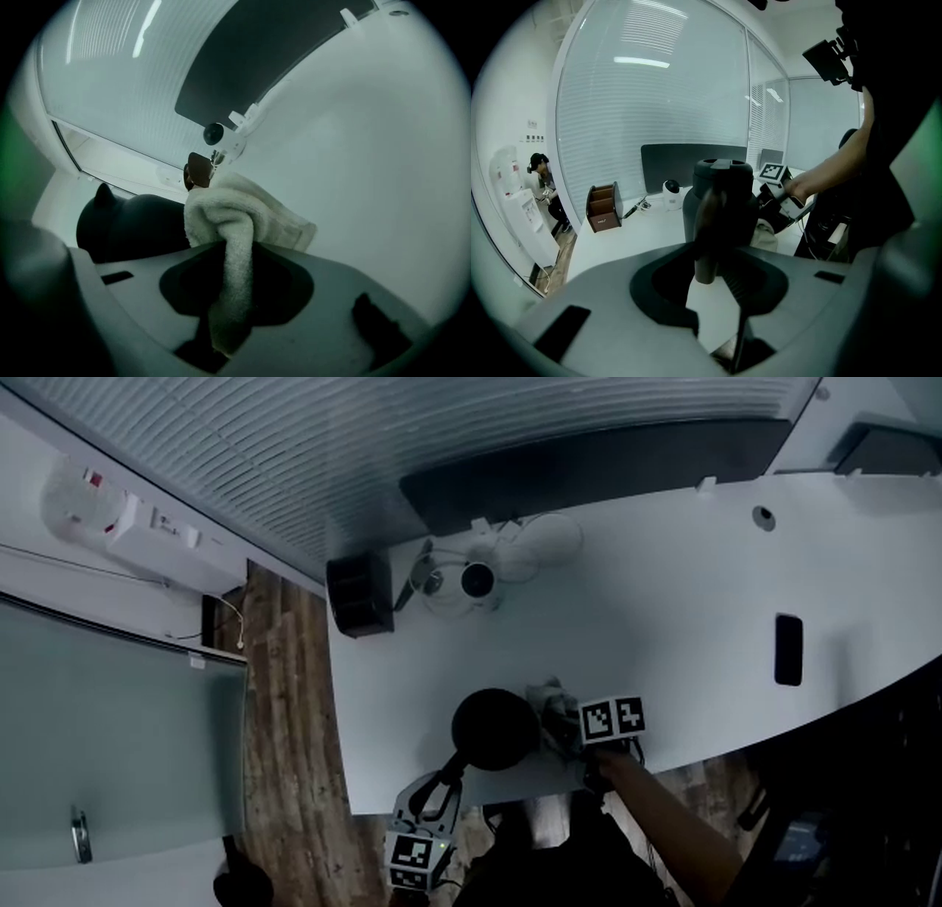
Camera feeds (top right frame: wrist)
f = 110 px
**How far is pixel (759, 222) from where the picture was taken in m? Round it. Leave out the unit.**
0.24

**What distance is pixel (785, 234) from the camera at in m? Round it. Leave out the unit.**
0.31

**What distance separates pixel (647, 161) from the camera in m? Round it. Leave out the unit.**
0.47

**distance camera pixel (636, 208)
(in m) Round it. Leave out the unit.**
0.42

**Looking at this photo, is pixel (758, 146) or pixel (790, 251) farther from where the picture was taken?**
pixel (758, 146)

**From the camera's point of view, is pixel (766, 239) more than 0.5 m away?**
no

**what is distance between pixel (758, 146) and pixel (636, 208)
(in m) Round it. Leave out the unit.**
1.17

